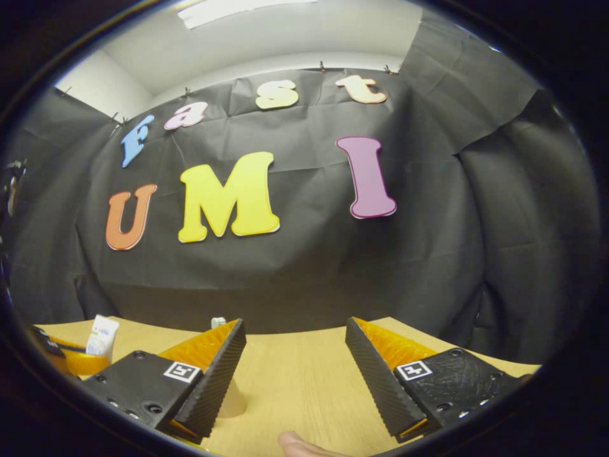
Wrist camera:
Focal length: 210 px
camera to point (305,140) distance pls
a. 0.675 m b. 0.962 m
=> a
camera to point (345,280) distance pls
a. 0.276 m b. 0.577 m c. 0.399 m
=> b
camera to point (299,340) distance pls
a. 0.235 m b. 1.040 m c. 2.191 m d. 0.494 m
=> d
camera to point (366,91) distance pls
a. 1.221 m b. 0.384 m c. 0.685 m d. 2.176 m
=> c
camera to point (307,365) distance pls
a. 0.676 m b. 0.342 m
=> b
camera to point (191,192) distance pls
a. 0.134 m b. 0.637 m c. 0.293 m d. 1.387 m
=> b
